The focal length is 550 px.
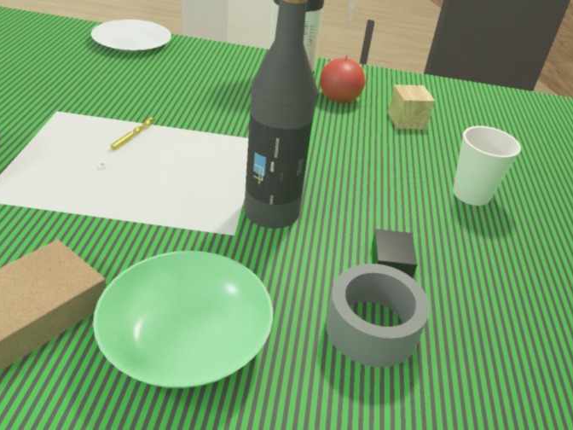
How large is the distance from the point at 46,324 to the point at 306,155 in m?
0.341

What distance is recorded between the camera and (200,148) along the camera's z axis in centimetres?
85.1

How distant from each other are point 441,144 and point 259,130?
419 mm

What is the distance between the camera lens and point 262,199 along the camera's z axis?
69.6cm

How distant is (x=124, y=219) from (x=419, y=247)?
0.383 meters

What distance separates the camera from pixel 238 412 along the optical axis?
0.516 m

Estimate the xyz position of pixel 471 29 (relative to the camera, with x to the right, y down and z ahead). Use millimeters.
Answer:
(857, -857, 2511)

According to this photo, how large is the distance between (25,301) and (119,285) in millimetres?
88

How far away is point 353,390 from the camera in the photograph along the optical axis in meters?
0.545

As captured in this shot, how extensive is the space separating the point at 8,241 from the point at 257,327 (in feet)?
1.051

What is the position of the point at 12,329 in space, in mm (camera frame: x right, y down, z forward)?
(-252, 106, 519)

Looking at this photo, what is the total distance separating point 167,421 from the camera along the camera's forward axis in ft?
1.652

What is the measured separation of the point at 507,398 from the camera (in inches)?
21.75

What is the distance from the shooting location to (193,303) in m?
0.607

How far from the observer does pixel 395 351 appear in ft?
1.818

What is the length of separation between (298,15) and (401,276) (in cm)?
30.0

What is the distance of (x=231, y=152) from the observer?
2.795 ft

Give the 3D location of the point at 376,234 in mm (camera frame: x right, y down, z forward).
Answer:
(114, 24, 695)
